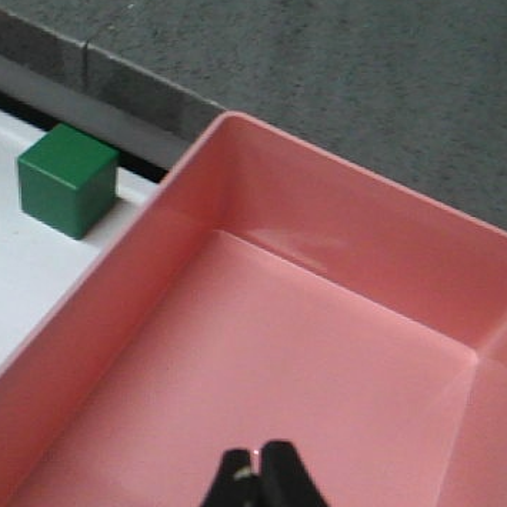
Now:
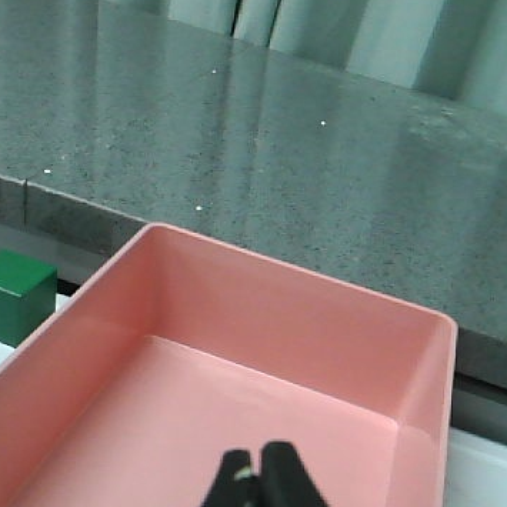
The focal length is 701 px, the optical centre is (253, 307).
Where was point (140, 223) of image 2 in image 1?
[215, 109]
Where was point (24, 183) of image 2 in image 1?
[85, 46]
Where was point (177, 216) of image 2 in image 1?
[258, 98]
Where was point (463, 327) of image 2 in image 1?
out of view
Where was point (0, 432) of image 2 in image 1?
[47, 377]
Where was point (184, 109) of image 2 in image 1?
out of view
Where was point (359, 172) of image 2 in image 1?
[485, 27]
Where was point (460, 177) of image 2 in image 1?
out of view
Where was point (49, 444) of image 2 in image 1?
[103, 366]
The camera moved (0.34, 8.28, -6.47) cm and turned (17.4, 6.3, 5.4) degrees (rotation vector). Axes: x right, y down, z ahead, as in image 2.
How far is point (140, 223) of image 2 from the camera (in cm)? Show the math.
In image 1: (215, 109)
Lens distortion: small
Corrected for the turn = (215, 109) rotated by (-17.4, -6.3, -5.4) degrees = (131, 334)
Disparity in y = 334 - 223 = 111 px
Pixels from centre = 334 - 307 = 27 px
Depth = (focal length * move down - pixels from centre * move ahead) / disparity = (701 * 8.28 - 27 * (-6.47)) / 111 = (5804.28 - (-174.69)) / 111 = 5978.97 / 111 = 53.9 cm
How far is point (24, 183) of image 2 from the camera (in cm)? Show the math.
In image 1: (85, 46)
Lens distortion: small
Corrected for the turn = (85, 46) rotated by (-17.4, -6.3, -5.4) degrees = (0, 285)
Disparity in y = 285 - 183 = 102 px
Pixels from centre = 285 - 307 = -22 px
Depth = (focal length * move down - pixels from centre * move ahead) / disparity = (701 * 8.28 - (-22) * (-6.47)) / 102 = (5804.28 - 142.34) / 102 = 5661.94 / 102 = 55.5 cm
